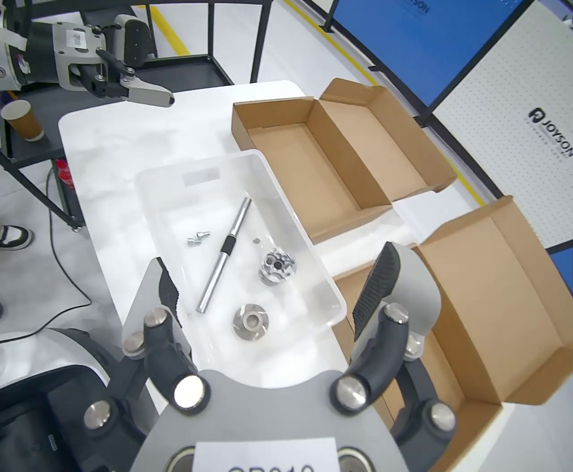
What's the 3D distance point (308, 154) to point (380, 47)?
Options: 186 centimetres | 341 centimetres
186 centimetres
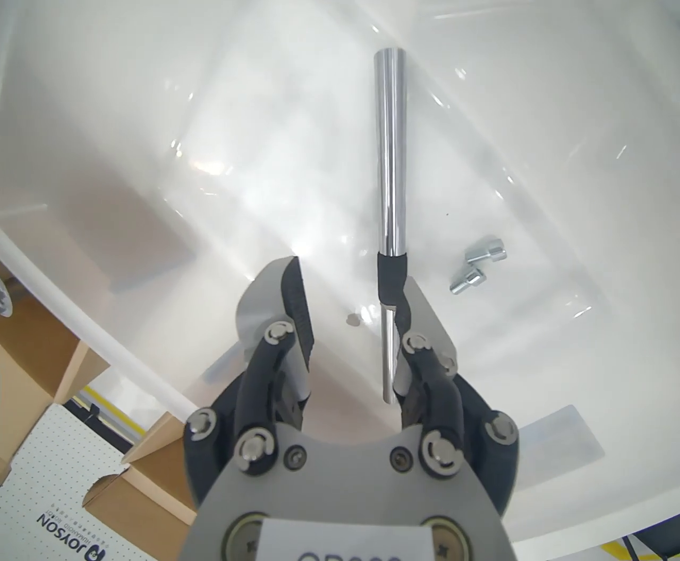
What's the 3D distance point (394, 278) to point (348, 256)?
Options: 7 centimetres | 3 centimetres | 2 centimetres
3 centimetres
